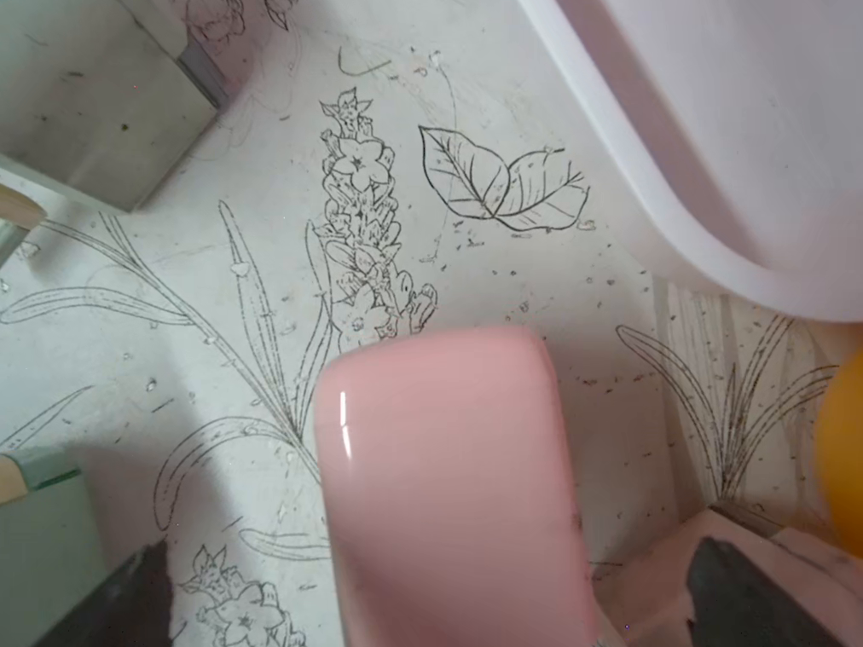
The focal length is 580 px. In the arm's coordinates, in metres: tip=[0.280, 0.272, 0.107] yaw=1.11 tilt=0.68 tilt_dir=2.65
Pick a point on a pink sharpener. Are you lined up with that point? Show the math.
Pink sharpener: at (455, 528)
Going straight down, the gripper lands at: (433, 544)
Gap right in the picture: about 0.004 m
Gap up in the picture: about 0.002 m
Picture right, in the arm's axes = (cos(yaw), sin(yaw)) = (cos(1.11), sin(1.11)) = (0.445, 0.896)
Picture up, in the arm's axes = (-sin(yaw), cos(yaw)) = (-0.896, 0.445)
Move = gap right * picture right + gap up * picture up = 0.004 * (0.445, 0.896) + 0.002 * (-0.896, 0.445) = (0.000, 0.004) m
Goal = tip + move = (0.280, 0.272) + (0.000, 0.004) = (0.280, 0.276) m
Distance to move = sqrt(0.000^2 + 0.004^2) = 0.004 m
Lined up (within 0.02 m)? 0.004 < 0.02, so yes
